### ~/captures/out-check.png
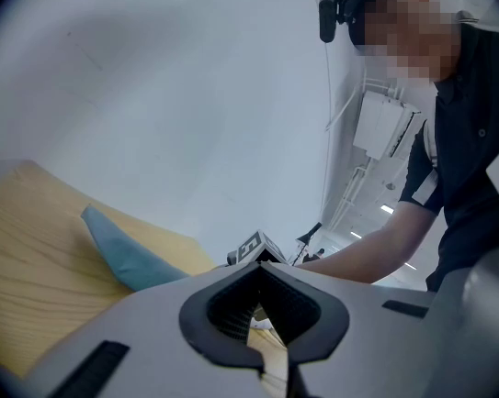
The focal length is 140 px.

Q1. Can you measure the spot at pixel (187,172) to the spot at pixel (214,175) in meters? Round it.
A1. 0.1 m.

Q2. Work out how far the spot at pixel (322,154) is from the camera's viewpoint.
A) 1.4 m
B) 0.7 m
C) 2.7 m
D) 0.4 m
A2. A

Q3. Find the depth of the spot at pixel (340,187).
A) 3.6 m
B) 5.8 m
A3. A

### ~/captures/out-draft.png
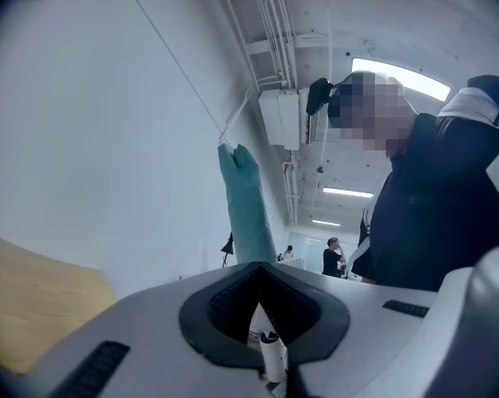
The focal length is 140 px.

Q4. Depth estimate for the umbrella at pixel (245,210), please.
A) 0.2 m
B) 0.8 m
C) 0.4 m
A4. A

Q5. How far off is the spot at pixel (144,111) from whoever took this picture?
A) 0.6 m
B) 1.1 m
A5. A

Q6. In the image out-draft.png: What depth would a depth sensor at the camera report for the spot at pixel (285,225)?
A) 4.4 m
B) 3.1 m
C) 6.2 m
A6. C

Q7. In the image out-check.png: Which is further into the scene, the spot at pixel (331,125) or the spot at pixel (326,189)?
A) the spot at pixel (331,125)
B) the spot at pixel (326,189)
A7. B

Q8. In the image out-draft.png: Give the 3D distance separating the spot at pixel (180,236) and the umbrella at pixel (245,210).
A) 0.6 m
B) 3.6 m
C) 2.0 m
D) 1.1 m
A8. D

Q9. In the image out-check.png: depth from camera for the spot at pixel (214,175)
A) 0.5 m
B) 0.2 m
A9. A

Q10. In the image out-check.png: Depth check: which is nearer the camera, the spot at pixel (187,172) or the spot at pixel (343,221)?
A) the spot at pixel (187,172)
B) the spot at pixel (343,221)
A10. A

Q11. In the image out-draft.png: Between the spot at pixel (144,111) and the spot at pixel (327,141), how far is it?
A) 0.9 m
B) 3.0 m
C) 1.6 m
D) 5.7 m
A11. B

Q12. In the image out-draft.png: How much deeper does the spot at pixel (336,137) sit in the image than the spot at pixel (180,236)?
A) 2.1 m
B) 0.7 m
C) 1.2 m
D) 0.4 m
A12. C

